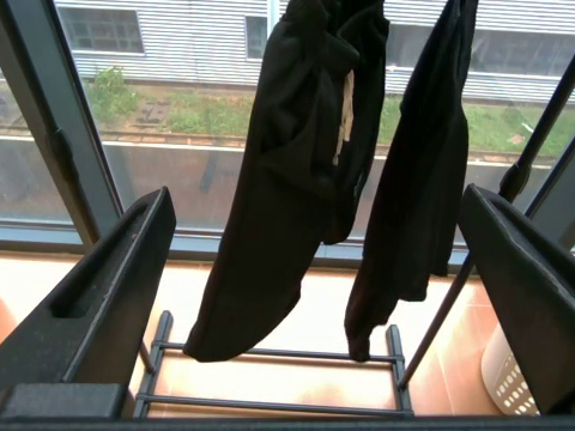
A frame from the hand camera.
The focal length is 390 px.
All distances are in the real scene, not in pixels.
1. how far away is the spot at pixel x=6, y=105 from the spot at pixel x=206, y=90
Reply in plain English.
The distance from the spot at pixel x=206, y=90 to the spot at pixel x=6, y=105 is 0.624 m.
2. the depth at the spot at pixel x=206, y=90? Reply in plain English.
In this image, the depth of the spot at pixel x=206, y=90 is roughly 1.015 m.
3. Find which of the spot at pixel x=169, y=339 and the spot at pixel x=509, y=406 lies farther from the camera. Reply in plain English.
Between the spot at pixel x=169, y=339 and the spot at pixel x=509, y=406, the more distant from the lens is the spot at pixel x=169, y=339.
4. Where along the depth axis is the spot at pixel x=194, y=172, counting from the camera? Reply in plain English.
The spot at pixel x=194, y=172 has a depth from the camera of 1.241 m.
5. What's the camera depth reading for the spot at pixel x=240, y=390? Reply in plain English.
The camera's distance to the spot at pixel x=240, y=390 comes out to 1.173 m.
